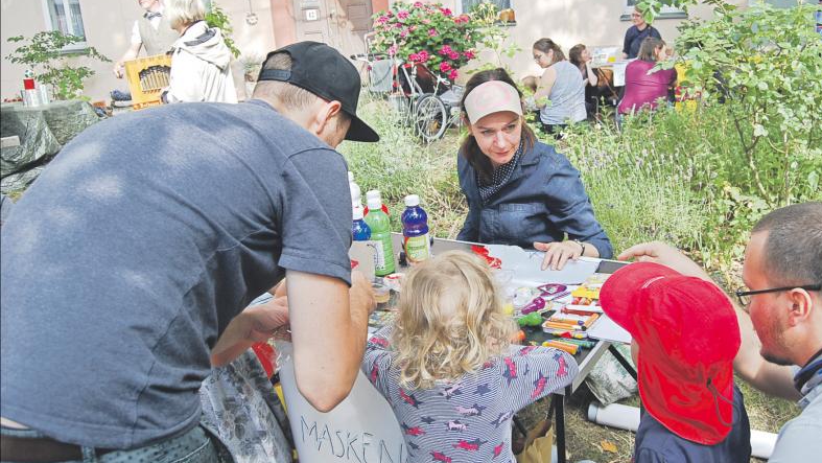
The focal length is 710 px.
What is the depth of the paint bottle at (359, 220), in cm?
248.2
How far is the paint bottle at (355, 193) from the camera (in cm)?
248.0
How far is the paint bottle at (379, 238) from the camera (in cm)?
248.6
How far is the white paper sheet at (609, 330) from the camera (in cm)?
190.5
